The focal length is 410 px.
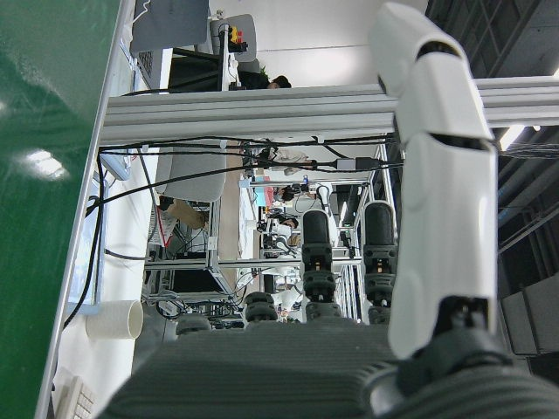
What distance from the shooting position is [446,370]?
7.3cm

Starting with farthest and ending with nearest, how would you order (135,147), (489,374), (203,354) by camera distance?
(135,147) → (203,354) → (489,374)

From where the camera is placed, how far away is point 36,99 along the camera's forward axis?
271 mm

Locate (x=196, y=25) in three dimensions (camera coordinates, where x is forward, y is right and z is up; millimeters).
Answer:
(1137, -235, 525)

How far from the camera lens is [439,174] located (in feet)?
0.26

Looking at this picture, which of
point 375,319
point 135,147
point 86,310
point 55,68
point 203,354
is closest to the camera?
point 203,354

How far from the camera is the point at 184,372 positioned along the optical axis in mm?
84

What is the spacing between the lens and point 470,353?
72mm

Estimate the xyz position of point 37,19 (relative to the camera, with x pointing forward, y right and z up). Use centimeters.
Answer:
(27.2, -16.5, 13.0)

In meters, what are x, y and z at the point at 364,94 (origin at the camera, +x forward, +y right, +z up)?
(0.526, 0.109, 0.153)

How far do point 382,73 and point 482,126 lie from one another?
0.100 feet

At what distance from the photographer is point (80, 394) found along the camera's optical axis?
2.569ft

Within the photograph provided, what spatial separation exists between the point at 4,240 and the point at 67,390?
66.9 centimetres

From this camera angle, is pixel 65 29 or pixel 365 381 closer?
pixel 365 381

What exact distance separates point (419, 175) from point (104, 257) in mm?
973

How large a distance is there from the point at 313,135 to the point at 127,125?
0.801ft

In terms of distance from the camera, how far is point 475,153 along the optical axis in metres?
0.08

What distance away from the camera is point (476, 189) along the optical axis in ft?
0.26

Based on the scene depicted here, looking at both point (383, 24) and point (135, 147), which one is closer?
point (383, 24)

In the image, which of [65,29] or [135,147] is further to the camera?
[135,147]

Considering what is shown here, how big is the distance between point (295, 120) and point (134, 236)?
0.78 meters

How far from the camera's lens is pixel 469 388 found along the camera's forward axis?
0.07 m

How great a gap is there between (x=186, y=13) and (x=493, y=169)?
1.25 meters
